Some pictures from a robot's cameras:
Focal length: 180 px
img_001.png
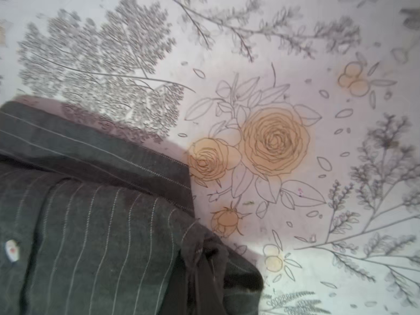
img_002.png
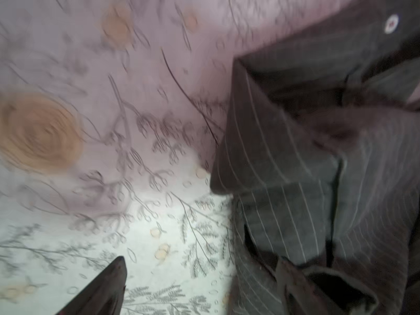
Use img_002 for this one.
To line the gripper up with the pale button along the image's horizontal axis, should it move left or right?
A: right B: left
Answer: A
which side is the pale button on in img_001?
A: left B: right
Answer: A
